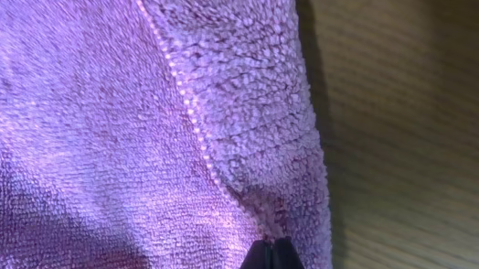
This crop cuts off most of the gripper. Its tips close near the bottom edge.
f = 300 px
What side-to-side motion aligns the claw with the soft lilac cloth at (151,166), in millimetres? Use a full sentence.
To be in line with the soft lilac cloth at (151,166), the fingertips should slide 41 mm to the left.
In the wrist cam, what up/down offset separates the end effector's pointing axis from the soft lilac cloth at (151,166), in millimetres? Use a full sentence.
On the wrist cam picture, the soft lilac cloth at (151,166) is away from where the fingers aim, vertically, by 24 mm up.
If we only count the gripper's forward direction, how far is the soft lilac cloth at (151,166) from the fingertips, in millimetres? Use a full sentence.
Only counting the approach direction, the soft lilac cloth at (151,166) is forward of the fingertip plane by 22 mm.
